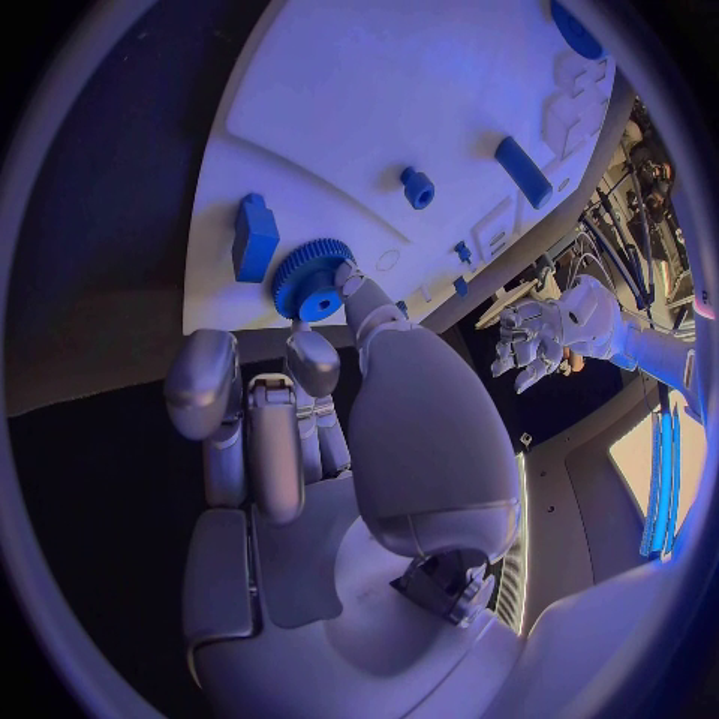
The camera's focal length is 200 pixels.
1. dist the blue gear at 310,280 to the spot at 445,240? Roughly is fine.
roughly 14 centimeters
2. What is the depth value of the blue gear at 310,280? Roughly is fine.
roughly 12 centimeters
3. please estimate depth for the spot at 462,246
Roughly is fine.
roughly 19 centimeters
